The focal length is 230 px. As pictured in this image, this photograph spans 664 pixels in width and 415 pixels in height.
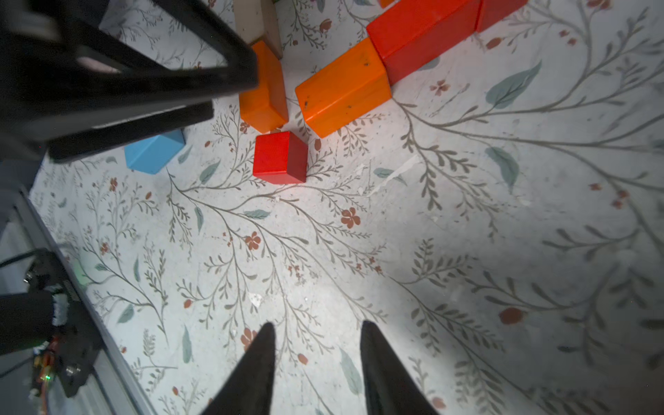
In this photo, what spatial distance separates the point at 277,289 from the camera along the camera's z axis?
0.18 metres

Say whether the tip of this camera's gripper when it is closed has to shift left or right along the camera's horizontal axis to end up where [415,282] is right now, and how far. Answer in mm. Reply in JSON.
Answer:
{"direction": "right", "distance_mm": 58}

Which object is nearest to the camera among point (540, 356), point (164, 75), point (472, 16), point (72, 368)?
point (164, 75)

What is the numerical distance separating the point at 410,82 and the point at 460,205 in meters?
0.09

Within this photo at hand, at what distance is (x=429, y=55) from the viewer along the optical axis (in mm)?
156

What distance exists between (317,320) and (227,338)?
0.09 m

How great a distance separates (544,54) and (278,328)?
0.24 metres

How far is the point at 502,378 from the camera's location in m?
0.12

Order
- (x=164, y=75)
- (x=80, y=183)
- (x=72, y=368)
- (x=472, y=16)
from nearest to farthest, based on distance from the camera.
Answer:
(x=164, y=75) → (x=472, y=16) → (x=72, y=368) → (x=80, y=183)

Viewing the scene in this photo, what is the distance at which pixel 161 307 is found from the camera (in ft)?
0.76

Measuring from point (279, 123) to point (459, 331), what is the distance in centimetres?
18.8

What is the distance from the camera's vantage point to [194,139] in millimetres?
252

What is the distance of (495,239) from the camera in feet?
0.43

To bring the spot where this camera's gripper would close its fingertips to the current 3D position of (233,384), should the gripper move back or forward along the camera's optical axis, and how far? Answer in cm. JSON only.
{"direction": "back", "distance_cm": 3.1}

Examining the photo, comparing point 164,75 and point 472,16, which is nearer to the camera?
point 164,75

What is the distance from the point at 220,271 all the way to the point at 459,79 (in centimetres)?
23.2

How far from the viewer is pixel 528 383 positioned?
117 millimetres

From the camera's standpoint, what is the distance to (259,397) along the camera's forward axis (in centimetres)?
7.6

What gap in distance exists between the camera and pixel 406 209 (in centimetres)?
15.3

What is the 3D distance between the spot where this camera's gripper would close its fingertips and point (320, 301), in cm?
7.4

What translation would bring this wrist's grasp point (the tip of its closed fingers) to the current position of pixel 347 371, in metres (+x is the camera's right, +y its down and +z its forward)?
(0.017, 0.052, 0.058)

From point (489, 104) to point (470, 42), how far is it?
0.04m

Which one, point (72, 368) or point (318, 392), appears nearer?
point (318, 392)

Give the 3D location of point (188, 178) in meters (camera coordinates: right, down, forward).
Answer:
(-0.140, -0.024, 0.246)

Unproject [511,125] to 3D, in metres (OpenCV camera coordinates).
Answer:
(0.112, -0.043, 0.137)

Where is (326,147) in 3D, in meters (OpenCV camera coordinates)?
(0.004, -0.042, 0.185)

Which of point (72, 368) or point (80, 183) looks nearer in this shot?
point (72, 368)
